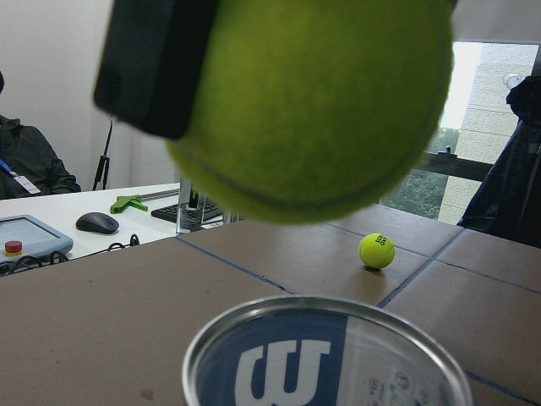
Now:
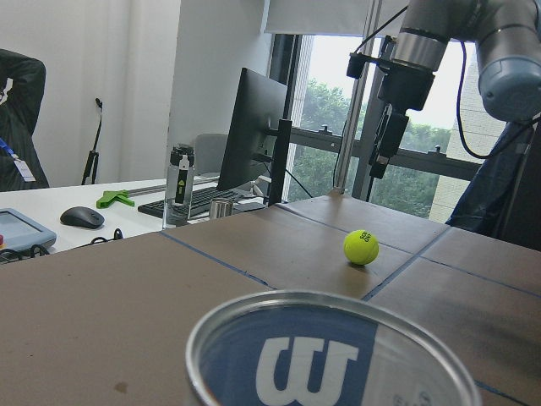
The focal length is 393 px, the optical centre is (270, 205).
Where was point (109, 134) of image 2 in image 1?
[119, 139]
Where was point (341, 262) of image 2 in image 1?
[356, 266]
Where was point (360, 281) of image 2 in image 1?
[377, 285]
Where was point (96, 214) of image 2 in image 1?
[111, 219]
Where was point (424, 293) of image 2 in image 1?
[442, 296]
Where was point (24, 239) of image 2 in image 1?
[43, 245]
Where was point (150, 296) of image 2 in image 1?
[170, 302]
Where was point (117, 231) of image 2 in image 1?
[134, 236]
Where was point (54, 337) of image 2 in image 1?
[79, 343]
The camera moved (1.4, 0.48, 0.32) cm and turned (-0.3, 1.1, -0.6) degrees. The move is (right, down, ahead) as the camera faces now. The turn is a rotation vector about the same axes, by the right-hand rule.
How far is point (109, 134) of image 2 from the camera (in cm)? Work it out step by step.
Same point in image 1: (119, 139)
Lens distortion: small
With the camera's turn undone = (119, 139) rotated by (0.3, -1.1, 0.6) degrees = (111, 135)
Parallax in x = 111 − 109 = 2 px, too small to triangulate
Depth ≈ 255.3 cm
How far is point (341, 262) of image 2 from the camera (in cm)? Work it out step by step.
Same point in image 1: (356, 266)
Lens distortion: small
With the camera's turn undone = (356, 266) rotated by (0.3, -1.1, 0.6) degrees = (347, 265)
Parallax in x = 347 − 341 = 6 px, too small to triangulate
Depth ≈ 76.4 cm
